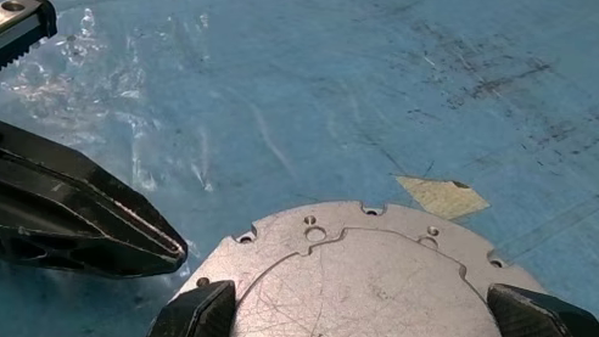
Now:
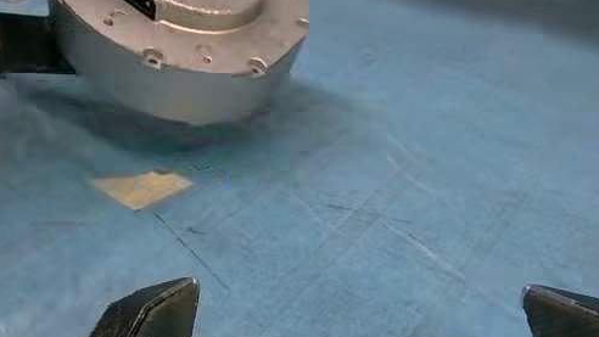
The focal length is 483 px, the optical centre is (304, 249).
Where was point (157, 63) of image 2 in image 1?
moved
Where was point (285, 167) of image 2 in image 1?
[580, 211]
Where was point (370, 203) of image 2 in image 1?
out of view
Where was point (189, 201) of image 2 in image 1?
[486, 224]
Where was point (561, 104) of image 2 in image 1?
out of view
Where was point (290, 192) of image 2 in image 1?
[584, 242]
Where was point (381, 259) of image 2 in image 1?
out of view
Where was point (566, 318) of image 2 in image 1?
on the gripper
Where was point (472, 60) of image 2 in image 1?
out of view
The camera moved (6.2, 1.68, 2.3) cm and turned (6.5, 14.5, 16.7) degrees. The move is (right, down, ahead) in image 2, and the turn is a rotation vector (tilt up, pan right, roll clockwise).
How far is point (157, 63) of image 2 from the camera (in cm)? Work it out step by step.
In image 1: it moved, so can't triangulate
Estimated depth ~ 15.8 cm
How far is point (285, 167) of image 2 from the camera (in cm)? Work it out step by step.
In image 1: (580, 211)
Lens distortion: small
Without the rotation = (580, 211) rotated by (-6.5, -14.5, -16.7) degrees = (423, 214)
Shift in x = 423 - 285 = 138 px
Pixels from centre = 423 - 304 = 119 px
Depth = (focal length * move right - pixels from centre * move ahead) / shift = (483 * 6.2 - 119 * 2.3) / 138 = (2994.6 - 273.7) / 138 = 2720.9 / 138 = 19.7 cm
